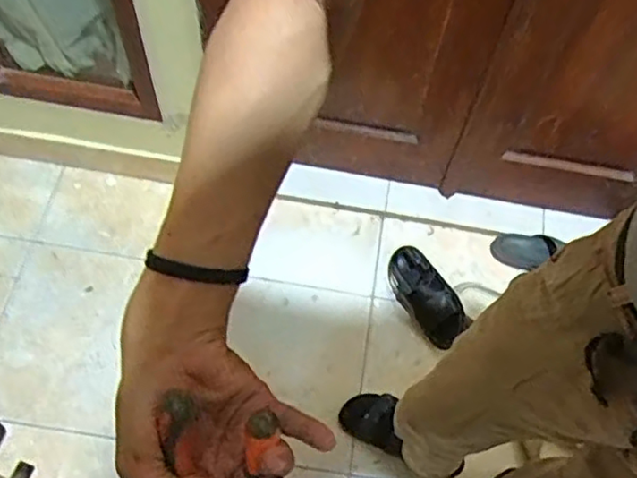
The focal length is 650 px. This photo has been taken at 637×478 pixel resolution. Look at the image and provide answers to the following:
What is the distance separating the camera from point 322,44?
1.246 ft

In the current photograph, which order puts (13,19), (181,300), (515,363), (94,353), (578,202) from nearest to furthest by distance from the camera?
(181,300) → (515,363) → (13,19) → (94,353) → (578,202)

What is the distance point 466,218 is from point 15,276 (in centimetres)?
111.6

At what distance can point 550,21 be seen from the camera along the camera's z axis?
1.19m

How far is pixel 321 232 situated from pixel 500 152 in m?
0.47

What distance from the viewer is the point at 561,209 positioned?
1.65 metres

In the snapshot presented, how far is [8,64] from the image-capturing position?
4.678ft

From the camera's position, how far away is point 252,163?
0.40 m

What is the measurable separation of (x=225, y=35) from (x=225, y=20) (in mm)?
11

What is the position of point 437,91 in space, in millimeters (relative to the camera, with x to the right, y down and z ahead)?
(259, -319, 1395)

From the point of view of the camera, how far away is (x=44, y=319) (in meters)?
1.49

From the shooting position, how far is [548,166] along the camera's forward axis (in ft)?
4.98

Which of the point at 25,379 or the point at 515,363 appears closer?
the point at 515,363

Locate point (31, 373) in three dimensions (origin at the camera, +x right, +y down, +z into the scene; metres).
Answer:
(-0.612, 0.288, 1.414)

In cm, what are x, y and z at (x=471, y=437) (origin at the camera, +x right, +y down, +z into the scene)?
(20.9, 27.0, 87.3)

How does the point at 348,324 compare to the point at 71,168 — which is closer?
the point at 348,324

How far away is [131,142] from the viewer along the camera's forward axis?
153.6 cm

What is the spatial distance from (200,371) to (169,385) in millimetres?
21

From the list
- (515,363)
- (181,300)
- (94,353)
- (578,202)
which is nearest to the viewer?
(181,300)

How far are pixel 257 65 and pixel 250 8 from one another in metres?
0.03

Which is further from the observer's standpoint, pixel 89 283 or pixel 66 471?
pixel 89 283

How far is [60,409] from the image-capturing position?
1.38 meters

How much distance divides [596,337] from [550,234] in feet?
3.90
